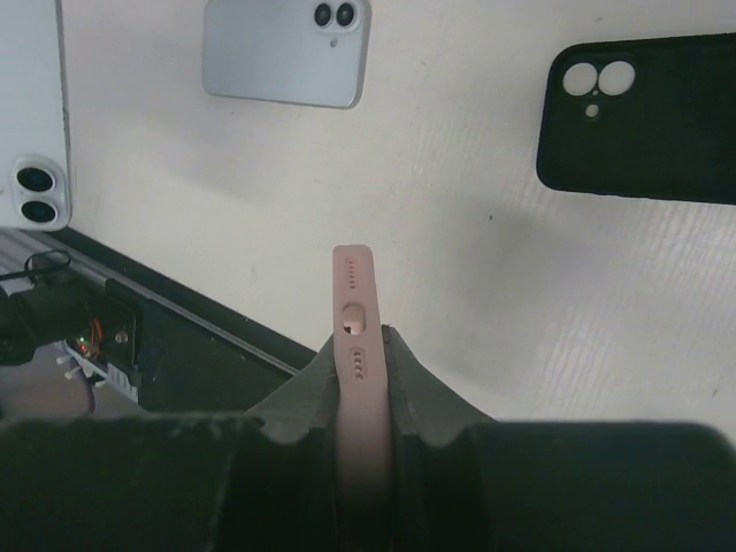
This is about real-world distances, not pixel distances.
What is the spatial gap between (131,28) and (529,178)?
372 mm

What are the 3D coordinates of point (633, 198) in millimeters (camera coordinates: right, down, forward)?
(141, -45, 239)

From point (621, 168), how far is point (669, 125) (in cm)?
2.8

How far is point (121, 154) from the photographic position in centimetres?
43.6

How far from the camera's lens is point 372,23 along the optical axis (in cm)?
28.9

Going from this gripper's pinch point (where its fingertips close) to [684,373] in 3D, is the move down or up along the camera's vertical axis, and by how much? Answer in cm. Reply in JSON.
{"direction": "down", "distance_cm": 3.2}

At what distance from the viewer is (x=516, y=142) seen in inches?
10.31

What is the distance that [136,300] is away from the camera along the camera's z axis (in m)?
0.467

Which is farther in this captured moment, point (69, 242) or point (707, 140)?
point (69, 242)

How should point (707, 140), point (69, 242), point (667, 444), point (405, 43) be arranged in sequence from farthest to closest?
1. point (69, 242)
2. point (405, 43)
3. point (707, 140)
4. point (667, 444)

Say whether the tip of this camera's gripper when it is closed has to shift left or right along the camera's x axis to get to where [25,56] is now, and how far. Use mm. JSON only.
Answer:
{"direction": "left", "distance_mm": 139}

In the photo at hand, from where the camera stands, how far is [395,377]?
3.85 inches

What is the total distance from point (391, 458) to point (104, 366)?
544mm

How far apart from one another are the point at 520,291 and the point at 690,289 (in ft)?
0.287

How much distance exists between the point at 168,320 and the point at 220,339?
0.071 metres

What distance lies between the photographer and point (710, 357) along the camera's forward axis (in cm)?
23.6

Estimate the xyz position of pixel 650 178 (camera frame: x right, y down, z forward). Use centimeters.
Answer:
(14.5, -5.3, 22.9)

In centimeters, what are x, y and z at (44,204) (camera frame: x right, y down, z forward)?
(-15.8, -3.8, 21.5)

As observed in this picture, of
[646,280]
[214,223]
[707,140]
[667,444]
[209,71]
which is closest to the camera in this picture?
[667,444]

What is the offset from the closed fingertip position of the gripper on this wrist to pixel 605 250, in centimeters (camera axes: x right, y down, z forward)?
(13.4, -3.5, 10.1)

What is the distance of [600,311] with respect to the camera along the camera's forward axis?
0.846ft

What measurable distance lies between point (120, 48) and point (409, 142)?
0.306m

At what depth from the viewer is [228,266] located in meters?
0.396

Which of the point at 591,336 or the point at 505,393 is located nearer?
the point at 591,336

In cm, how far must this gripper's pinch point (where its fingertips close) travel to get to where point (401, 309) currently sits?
17.3

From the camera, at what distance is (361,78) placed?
299 millimetres
